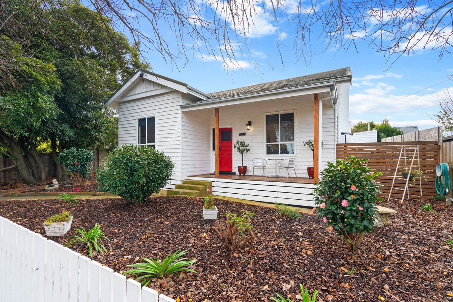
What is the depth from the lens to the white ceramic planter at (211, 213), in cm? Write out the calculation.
Edges: (202, 212), (217, 212)
Physical size across the view ≈ 32.1 cm
Size in pixels = 217 − 202 = 15 px
Focal length ≈ 200 px
Depth = focal length × physical size ÷ size in pixels = 200 × 32.1 ÷ 15 = 428.0 cm
